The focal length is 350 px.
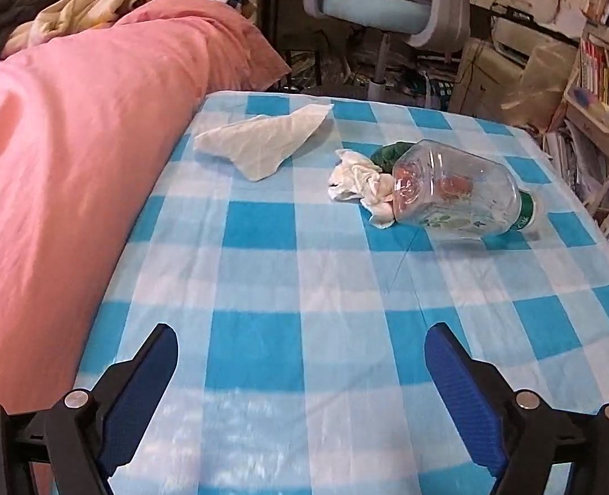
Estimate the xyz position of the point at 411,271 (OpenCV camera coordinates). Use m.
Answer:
(0.081, 0.018, 0.254)

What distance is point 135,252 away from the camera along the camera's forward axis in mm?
238

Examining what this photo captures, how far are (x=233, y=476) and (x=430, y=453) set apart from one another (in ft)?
0.347

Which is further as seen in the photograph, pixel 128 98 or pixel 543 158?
pixel 543 158

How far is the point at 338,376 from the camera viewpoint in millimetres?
192

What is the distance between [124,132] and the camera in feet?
0.950

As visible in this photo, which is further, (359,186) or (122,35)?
(122,35)

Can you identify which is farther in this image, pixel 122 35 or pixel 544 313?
pixel 122 35

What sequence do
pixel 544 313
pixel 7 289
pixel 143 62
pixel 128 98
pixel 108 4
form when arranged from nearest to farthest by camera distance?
pixel 7 289 → pixel 544 313 → pixel 128 98 → pixel 143 62 → pixel 108 4

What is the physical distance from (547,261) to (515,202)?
0.260 feet

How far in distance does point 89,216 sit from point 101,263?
38mm

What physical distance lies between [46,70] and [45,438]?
582 millimetres

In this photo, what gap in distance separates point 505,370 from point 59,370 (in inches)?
11.18

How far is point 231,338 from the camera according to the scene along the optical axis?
0.202 m

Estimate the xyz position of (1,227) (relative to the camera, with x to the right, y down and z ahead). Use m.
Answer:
(-0.219, -0.012, 0.179)

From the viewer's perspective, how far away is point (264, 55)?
717 mm

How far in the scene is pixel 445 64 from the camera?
1.415 m

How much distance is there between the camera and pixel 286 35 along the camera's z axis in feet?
4.935

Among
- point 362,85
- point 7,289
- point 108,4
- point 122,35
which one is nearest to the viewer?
point 7,289

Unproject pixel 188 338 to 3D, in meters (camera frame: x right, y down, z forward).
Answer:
(-0.070, 0.056, 0.198)

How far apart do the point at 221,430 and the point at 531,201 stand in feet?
1.005

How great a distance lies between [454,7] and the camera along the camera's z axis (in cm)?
54.4

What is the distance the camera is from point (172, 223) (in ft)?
0.865
